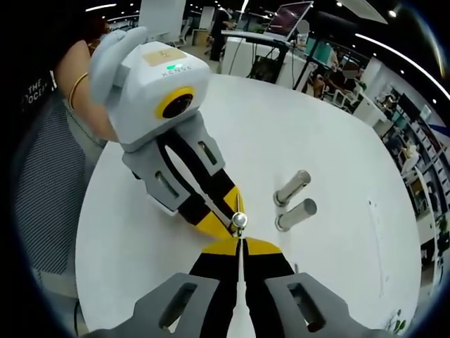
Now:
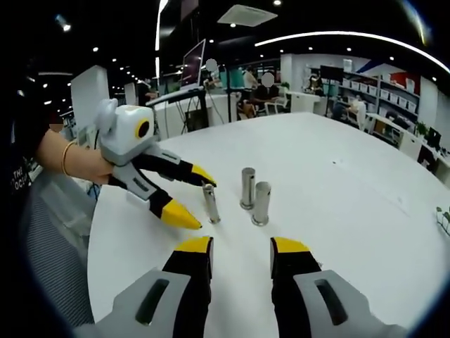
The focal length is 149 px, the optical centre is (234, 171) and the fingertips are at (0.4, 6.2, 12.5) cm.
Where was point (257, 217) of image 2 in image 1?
[282, 222]
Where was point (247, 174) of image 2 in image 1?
[300, 180]
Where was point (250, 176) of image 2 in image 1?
[303, 183]
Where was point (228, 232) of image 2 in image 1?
[250, 223]
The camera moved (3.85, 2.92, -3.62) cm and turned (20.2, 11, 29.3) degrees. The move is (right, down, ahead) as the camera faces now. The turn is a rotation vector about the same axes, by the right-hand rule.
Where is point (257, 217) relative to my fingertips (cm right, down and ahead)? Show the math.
Same point in image 1: (282, 222)
Lens distortion: small
With the camera's turn undone = (282, 222) rotated by (-20.2, -11, -29.3) degrees = (293, 255)
Disparity in y = 255 − 217 = 38 px
Pixels from centre = 255 − 171 = 84 px
Depth = (focal length × move down − pixels from centre × move ahead) ÷ disparity = (149 × 2.92 − 84 × (-3.62)) ÷ 38 = (435.08 − (-304.08)) ÷ 38 = 739.16 ÷ 38 = 19.5 cm
Right of the camera ≈ 3.2 cm
Down from the camera ≈ 6.3 cm
From the fingertips = (right, down, depth) − fingertips = (3.2, 6.3, 19.5) − (0.4, 6.2, 12.5) = (2.8, 0.1, 7.0) cm
Would the fingertips close on that exact spot? no
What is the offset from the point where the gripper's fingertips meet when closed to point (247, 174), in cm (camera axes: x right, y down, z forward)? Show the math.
Same point in image 1: (300, 180)
Lens distortion: too large to triangulate
Depth ≈ 20.0 cm
Right of the camera = (x − centre x) × depth ÷ focal length = (247 − 234) × 20.0 ÷ 149 = 1.7 cm
Down from the camera = (y − centre y) × depth ÷ focal length = (174 − 171) × 20.0 ÷ 149 = 0.4 cm
From the fingertips = (right, down, depth) − fingertips = (1.7, 0.4, 20.0) − (0.4, 6.2, 12.5) = (1.3, -5.8, 7.5) cm
Would the fingertips close on that exact spot? no
